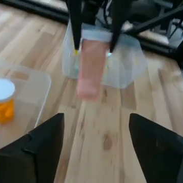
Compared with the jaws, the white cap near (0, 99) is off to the left.
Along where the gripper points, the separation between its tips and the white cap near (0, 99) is 122mm.
